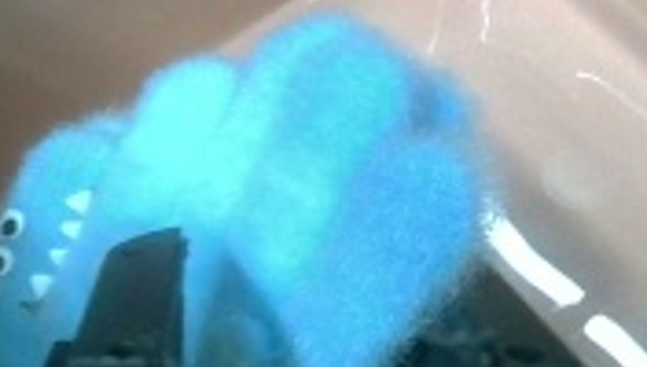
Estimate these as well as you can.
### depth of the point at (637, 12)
About 0.208 metres

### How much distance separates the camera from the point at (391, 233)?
About 0.094 metres

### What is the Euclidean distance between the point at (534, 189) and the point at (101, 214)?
About 0.104 metres

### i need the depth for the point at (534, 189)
About 0.191 metres

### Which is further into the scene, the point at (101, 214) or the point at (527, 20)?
The point at (527, 20)

